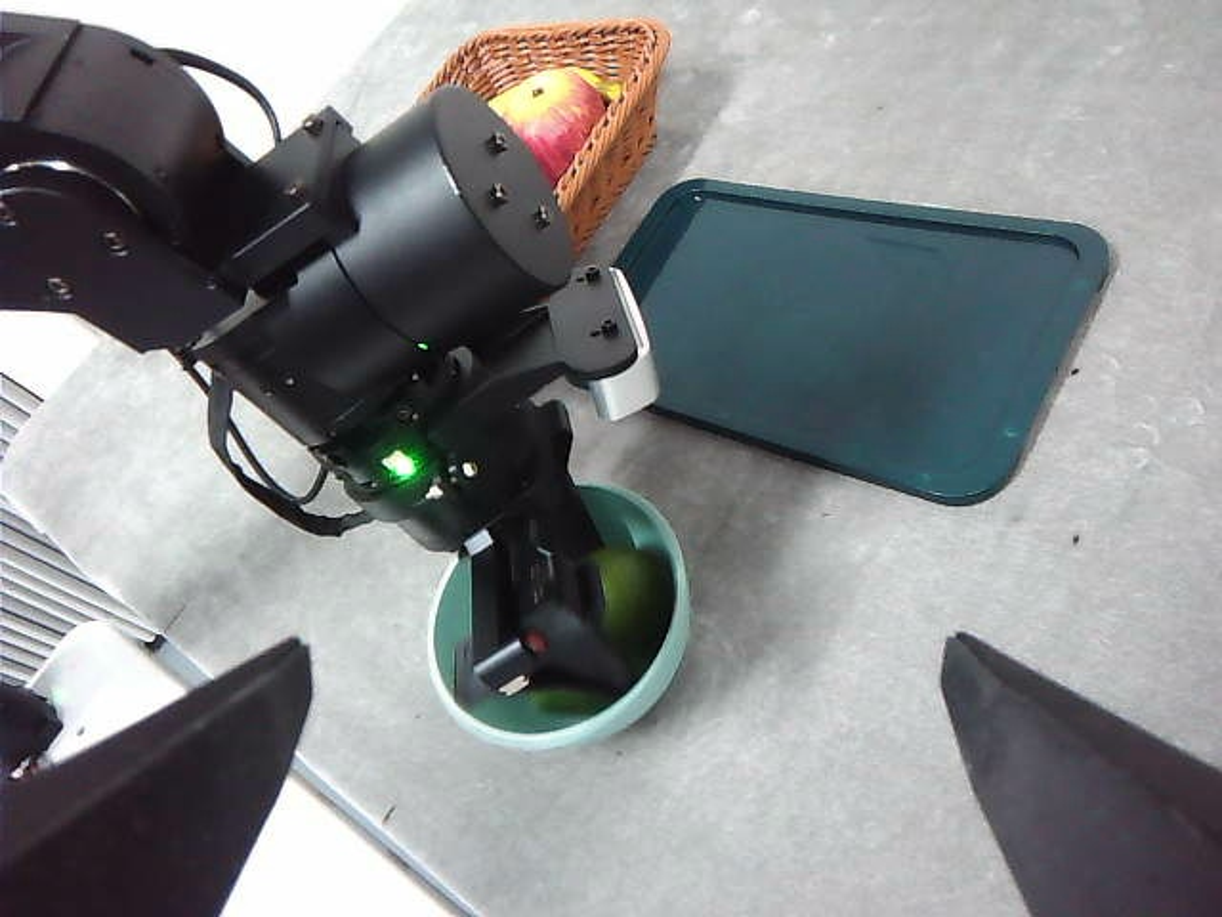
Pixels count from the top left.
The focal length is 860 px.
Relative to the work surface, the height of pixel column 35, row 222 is 11.1 inches.
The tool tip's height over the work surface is 9.8 inches.
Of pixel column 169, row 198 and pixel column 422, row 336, pixel column 169, row 198 is higher.
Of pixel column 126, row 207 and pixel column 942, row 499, pixel column 942, row 499 is lower.
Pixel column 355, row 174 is 9.5 inches above the work surface.
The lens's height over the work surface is 14.1 inches.
